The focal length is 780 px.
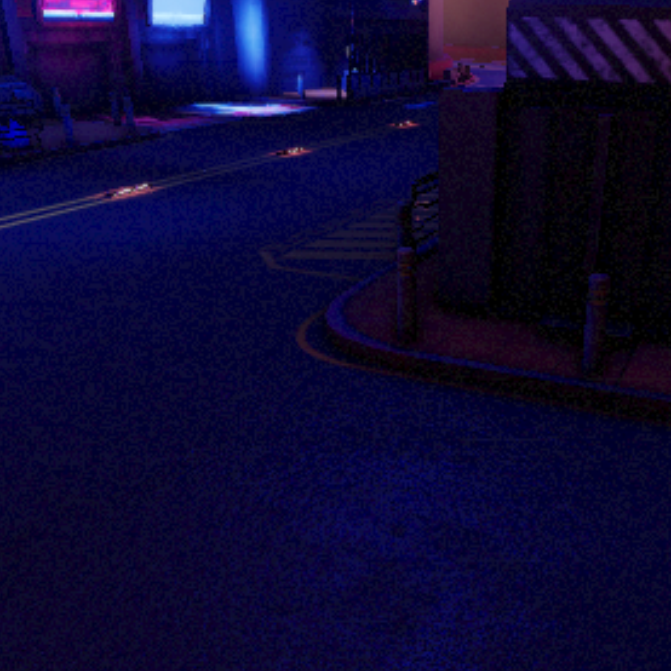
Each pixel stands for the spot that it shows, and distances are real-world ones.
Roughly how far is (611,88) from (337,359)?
4.41 meters

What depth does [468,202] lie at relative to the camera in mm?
9206

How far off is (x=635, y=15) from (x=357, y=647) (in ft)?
23.0

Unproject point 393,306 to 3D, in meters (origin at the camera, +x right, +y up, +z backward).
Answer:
(0.81, 0.38, -9.99)

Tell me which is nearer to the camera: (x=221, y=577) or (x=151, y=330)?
(x=221, y=577)

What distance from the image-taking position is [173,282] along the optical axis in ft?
39.0

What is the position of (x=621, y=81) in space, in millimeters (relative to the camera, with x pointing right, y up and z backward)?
(3253, 2899, -8279)

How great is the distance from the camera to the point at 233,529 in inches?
243

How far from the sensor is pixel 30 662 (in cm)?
512

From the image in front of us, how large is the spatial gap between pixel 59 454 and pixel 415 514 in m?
3.28

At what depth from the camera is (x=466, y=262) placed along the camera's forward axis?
951cm

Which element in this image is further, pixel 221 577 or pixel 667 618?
pixel 221 577

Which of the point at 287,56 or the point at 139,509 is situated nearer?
the point at 139,509

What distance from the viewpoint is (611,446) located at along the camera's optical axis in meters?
6.82

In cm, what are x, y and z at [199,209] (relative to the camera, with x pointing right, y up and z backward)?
(-254, 254, -1624)

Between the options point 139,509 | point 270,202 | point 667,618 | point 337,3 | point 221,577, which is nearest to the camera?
point 667,618

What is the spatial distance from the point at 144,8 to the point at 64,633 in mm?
31380

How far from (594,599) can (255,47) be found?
34630mm

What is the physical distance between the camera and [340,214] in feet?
51.2

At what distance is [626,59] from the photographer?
8173 millimetres

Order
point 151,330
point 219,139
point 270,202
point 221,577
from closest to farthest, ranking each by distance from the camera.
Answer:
point 221,577 → point 151,330 → point 270,202 → point 219,139

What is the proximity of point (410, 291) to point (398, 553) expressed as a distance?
142 inches

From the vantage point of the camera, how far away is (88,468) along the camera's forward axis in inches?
282
